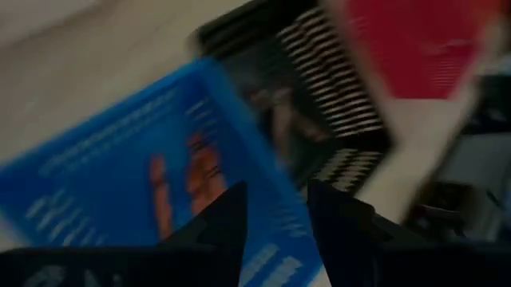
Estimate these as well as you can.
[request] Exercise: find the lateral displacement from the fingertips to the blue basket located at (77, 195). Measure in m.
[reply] Approximately 0.123 meters left.
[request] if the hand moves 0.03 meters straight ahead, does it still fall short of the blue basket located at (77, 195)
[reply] yes
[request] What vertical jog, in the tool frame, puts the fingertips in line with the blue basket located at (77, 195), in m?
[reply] You need 0.029 meters down.
